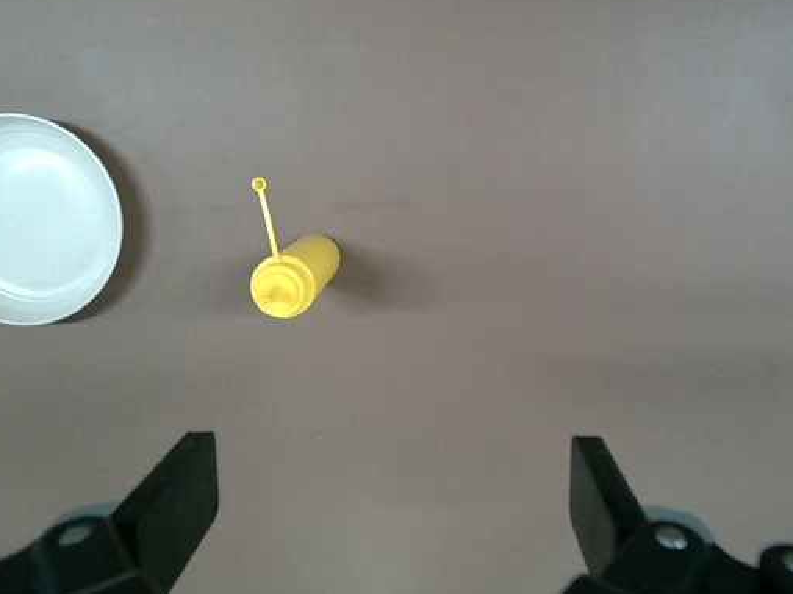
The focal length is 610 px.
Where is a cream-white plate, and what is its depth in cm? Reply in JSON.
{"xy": [25, 199], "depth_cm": 57.5}
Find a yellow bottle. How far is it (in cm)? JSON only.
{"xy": [290, 277], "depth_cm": 43.8}
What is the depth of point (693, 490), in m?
0.60
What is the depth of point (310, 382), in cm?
59.9
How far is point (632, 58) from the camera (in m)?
0.56
